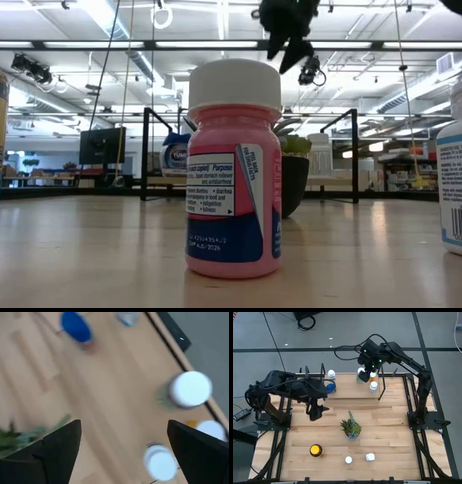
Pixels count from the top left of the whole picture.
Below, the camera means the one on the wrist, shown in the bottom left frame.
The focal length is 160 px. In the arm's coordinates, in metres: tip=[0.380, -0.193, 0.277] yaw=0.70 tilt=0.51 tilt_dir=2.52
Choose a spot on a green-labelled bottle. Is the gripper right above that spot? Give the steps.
Green-labelled bottle: pixel (190, 388)
Where the gripper would land: (131, 422)
Offset right in the image ≈ 0.087 m
Offset up in the image ≈ 0.050 m
Image right, in the arm's axes = (cos(yaw), sin(yaw)) = (cos(0.70), sin(0.70)) = (0.765, 0.644)
Image up, in the arm's axes = (-sin(yaw), cos(yaw)) = (-0.644, 0.765)
Move = offset right × image right + offset up × image up = 0.087 × (0.765, 0.644) + 0.050 × (-0.644, 0.765) = (0.034, 0.094) m
New position = tip + move = (0.380, -0.193) + (0.034, 0.094) = (0.414, -0.099) m
Distance to move = √(0.034² + 0.094²) = 0.100 m
Lined up (within 0.02 m)? 0.100 ≥ 0.02, so no
